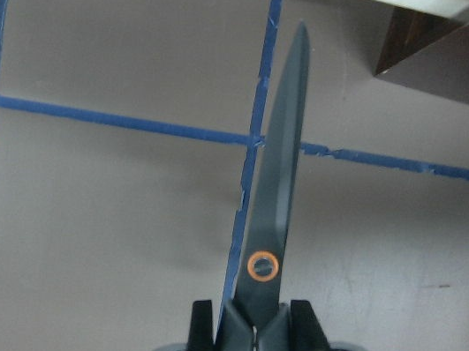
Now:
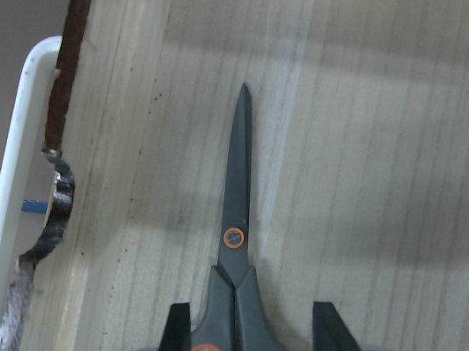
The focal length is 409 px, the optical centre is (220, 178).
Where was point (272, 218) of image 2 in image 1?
out of view
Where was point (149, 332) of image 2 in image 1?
out of view
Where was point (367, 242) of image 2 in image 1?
out of view
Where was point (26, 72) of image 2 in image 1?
out of view
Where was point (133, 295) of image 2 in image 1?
out of view
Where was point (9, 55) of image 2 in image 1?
out of view
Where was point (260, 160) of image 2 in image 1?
out of view
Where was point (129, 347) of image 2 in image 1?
out of view
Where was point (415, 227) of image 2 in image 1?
out of view
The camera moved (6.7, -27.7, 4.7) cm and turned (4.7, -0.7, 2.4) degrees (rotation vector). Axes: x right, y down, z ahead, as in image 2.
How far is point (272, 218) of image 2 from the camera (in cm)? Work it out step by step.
In image 1: out of view, so can't triangulate
Depth by eye ≈ 21.6 cm
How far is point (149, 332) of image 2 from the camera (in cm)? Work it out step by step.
In image 1: out of view, so can't triangulate
Depth by eye ≈ 22.0 cm
